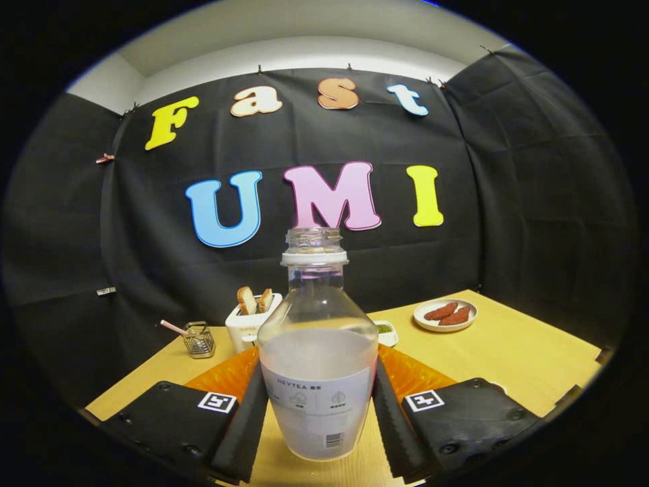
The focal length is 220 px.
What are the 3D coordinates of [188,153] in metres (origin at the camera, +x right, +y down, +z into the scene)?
(-0.562, -0.439, 0.725)

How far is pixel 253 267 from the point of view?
0.782m

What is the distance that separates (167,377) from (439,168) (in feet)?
4.528

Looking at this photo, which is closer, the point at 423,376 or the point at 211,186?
the point at 423,376

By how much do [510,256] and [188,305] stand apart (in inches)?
58.82

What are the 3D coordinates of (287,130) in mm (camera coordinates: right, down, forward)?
(-149, -530, 790)

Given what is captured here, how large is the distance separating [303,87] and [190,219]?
85.1 cm

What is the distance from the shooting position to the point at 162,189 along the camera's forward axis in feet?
2.325

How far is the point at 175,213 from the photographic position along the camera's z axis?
2.374ft

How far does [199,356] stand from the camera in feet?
1.600

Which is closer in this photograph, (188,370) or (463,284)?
(188,370)

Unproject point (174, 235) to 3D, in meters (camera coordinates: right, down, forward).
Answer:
(-0.584, -0.045, 0.725)

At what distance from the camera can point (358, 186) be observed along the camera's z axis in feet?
2.742

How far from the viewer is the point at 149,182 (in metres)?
0.695

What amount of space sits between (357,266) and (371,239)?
13.5cm

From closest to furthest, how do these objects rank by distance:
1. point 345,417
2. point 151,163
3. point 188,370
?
point 345,417, point 188,370, point 151,163

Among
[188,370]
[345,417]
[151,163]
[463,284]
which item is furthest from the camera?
[463,284]

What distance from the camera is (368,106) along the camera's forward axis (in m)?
0.848

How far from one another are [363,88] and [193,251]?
46.13 inches

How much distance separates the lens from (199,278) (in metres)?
0.746

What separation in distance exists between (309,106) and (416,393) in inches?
42.13

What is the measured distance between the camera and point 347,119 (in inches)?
32.70

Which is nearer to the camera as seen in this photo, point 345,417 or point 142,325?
point 345,417
